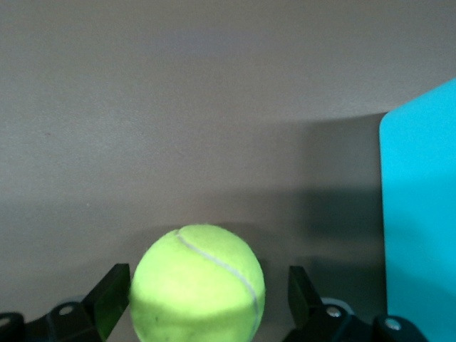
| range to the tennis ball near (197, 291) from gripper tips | 4.8 cm |
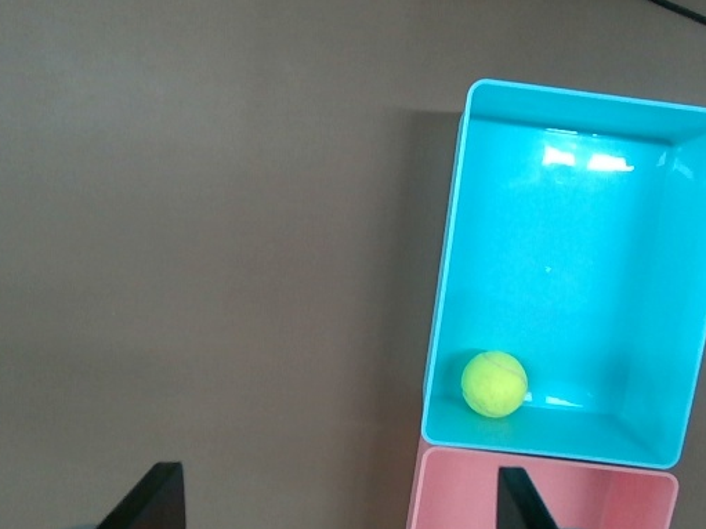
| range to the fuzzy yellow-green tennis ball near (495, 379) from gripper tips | 39.1 cm |
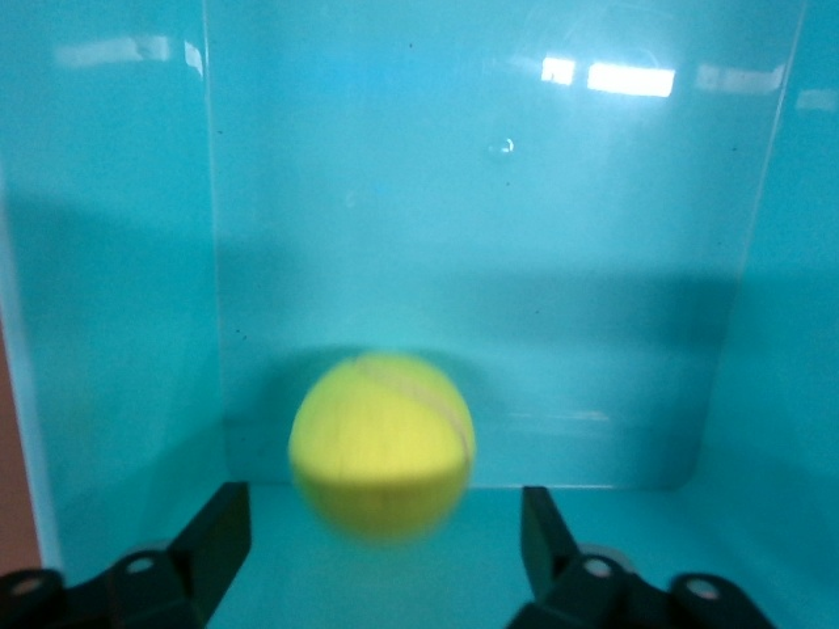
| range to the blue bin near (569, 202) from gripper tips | 13.3 cm |
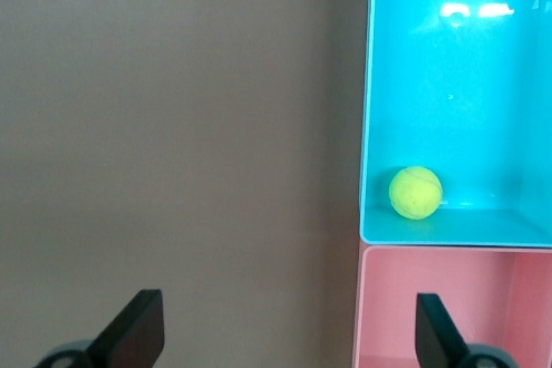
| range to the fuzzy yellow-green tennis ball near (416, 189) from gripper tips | 39.1 cm |
